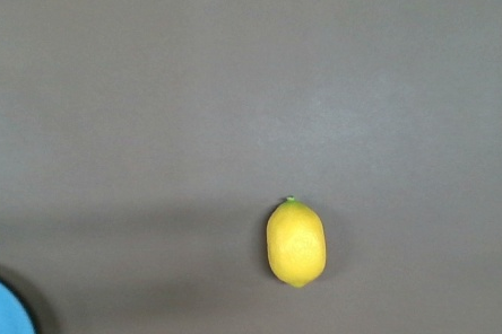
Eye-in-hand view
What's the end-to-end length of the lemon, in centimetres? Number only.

9.2

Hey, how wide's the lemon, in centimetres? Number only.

6.0

